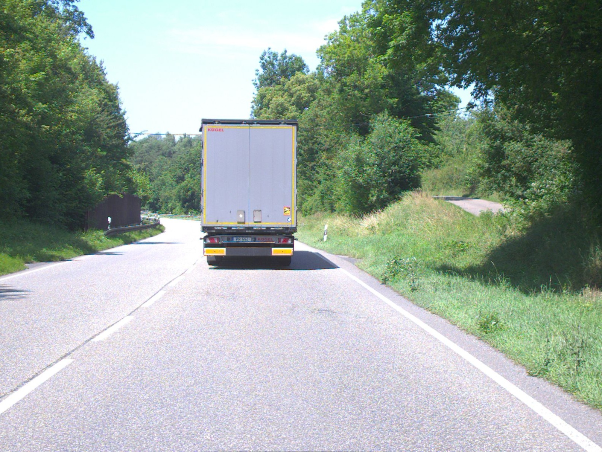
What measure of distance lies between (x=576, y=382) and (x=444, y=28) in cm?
1864

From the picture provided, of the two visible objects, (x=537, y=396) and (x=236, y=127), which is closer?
(x=537, y=396)

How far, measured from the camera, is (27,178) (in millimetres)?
51147

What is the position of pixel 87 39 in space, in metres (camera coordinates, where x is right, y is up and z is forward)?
(-12.23, 10.62, 73.84)

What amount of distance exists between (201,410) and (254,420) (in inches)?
25.5

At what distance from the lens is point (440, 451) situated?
8.34 m

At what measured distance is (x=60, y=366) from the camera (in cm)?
1272

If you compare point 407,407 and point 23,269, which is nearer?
point 407,407

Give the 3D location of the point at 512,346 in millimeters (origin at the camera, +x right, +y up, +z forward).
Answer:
(2332, -1322, 14260)

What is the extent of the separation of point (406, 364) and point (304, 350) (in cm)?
165

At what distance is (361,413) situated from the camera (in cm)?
996

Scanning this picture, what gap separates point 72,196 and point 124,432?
5825cm

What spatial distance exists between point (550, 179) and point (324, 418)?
31437mm

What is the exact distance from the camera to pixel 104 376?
12.0 m

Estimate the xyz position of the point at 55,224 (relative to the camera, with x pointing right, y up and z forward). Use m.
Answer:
(-11.44, 0.05, 59.98)

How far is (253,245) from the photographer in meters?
34.7

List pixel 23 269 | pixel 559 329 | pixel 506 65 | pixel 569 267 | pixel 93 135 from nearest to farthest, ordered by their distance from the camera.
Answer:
pixel 559 329 → pixel 569 267 → pixel 506 65 → pixel 23 269 → pixel 93 135

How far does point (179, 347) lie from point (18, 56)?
1449 inches

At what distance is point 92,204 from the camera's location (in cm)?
6832

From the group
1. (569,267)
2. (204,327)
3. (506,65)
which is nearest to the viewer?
(204,327)

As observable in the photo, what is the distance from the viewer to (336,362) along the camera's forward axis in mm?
13296

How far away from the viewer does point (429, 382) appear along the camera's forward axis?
11.7 metres

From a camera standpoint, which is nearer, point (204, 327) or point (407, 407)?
point (407, 407)
